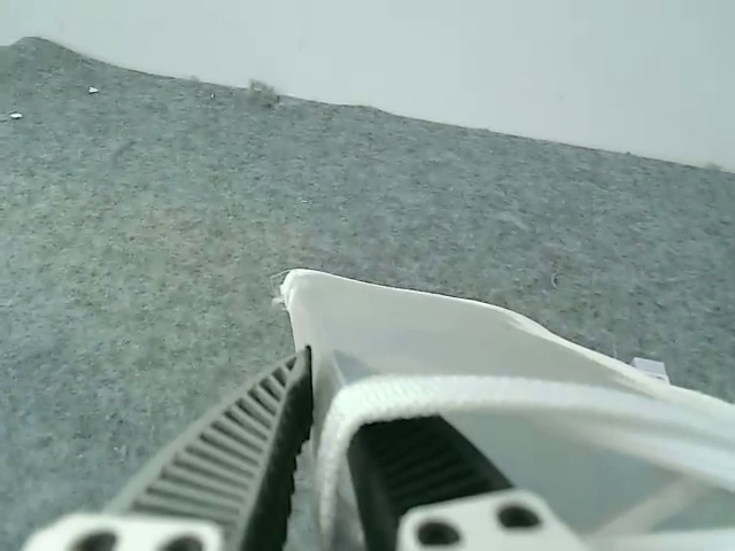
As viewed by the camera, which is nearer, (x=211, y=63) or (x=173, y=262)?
(x=173, y=262)

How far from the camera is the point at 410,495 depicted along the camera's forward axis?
8.5 centimetres

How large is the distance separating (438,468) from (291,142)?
0.392 meters

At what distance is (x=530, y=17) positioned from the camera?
0.435 m

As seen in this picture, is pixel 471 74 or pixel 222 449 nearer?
pixel 222 449

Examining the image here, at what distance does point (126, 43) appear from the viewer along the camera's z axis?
0.555 meters

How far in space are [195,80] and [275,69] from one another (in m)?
0.083

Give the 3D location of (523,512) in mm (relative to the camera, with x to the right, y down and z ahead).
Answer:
(22, 33, 74)

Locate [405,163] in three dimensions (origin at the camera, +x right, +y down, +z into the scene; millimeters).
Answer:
(33, -98, 434)

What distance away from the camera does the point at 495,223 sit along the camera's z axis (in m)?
0.387

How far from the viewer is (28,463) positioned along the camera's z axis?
0.240 meters

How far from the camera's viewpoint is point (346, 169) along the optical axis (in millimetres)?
423

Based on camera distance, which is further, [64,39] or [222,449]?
[64,39]

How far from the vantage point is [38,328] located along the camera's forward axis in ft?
0.957

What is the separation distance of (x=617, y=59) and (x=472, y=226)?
204mm

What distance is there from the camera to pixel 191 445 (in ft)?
0.300

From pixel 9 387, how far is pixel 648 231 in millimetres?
422
